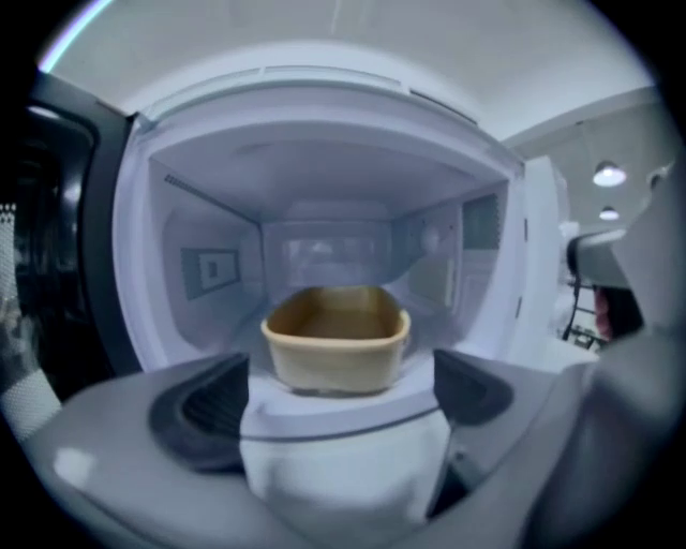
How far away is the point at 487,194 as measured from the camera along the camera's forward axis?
117mm

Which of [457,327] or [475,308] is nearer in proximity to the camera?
[475,308]

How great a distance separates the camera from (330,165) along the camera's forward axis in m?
0.114

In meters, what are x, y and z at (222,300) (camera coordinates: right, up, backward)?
(-0.165, -0.034, -0.188)

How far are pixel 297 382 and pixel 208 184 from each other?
17.9 cm

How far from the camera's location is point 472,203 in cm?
13.8

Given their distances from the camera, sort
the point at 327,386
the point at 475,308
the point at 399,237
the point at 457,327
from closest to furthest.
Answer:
1. the point at 327,386
2. the point at 475,308
3. the point at 457,327
4. the point at 399,237

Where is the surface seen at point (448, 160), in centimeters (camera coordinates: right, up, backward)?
(7.5, 8.3, -9.0)

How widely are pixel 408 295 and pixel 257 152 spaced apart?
0.932 feet

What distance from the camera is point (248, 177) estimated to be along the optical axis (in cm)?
11.5

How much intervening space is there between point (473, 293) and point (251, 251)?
33.9cm

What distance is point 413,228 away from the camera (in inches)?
10.21

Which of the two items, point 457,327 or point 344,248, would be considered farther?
point 344,248

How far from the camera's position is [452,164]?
0.094 meters

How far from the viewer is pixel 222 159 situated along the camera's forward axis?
0.262 feet

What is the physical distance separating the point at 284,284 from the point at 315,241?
11.0 centimetres

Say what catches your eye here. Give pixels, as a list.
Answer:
- tan food container (334, 337)

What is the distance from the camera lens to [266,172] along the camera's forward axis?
112 millimetres
